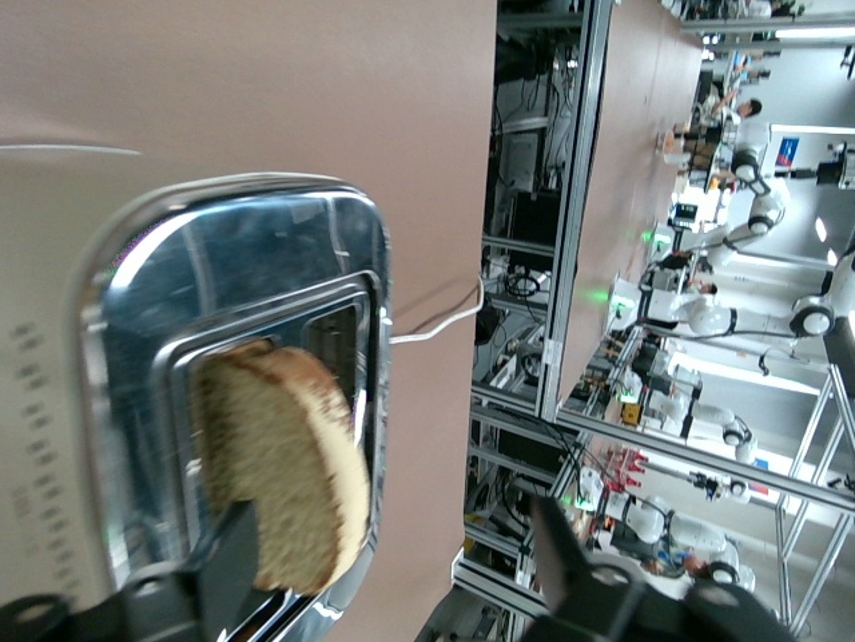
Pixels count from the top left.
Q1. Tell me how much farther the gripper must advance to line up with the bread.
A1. 1.8 cm or so.

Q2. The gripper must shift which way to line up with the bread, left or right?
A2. Pretty sure it's left.

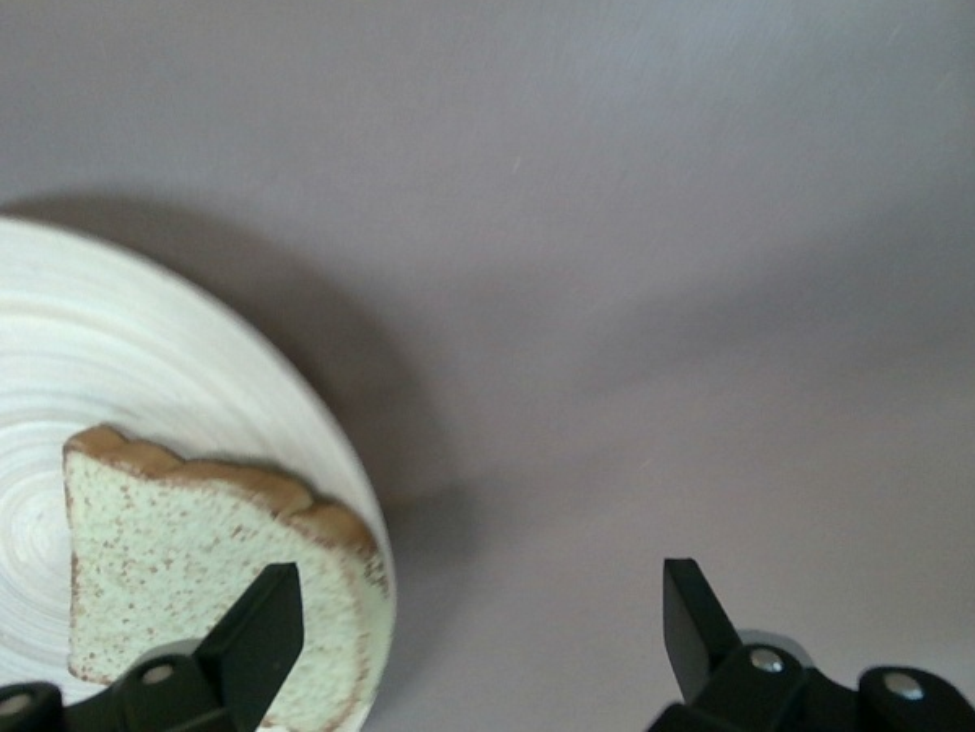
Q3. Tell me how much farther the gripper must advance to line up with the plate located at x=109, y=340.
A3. 8.9 cm or so.

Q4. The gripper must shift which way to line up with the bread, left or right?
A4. Pretty sure it's left.

